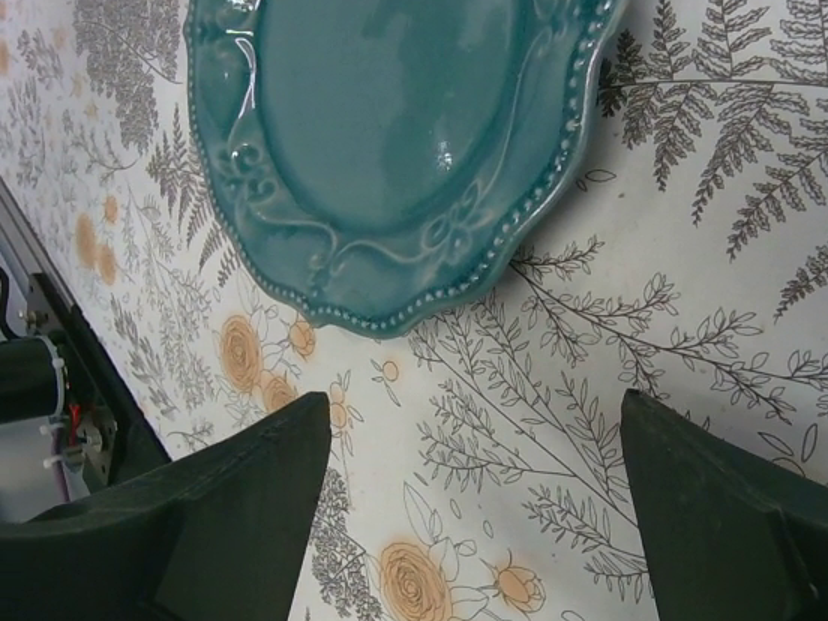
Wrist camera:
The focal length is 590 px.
Tell me how far the end effector's fingertips are from the teal plate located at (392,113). Roughly is fine.
Answer: My estimate: 11cm.
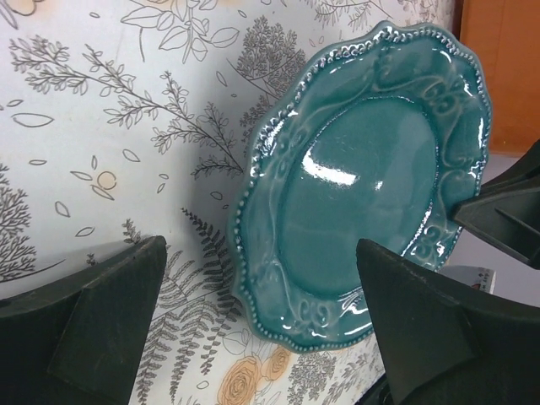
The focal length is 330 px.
Tell me how far the end effector's fingertips are from the teal plate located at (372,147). Roughly is fine.
Answer: My estimate: 10cm.
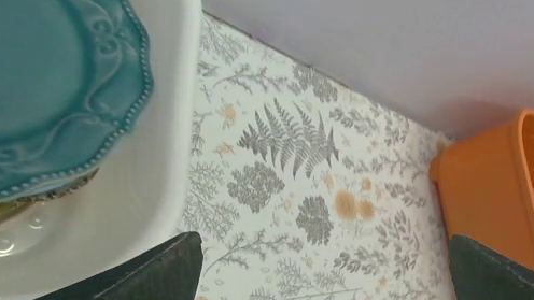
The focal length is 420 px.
Tell me how far the end effector's fingertips are from the blue plate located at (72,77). Roughly is fine.
Answer: My estimate: 21cm.
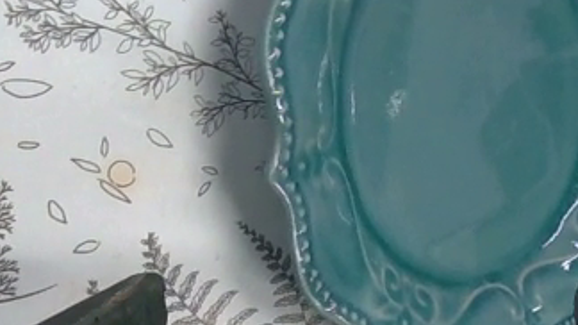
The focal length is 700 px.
Tell me how far the end effector's fingertips are from the teal plate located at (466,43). Roughly is fine.
Answer: My estimate: 13cm.
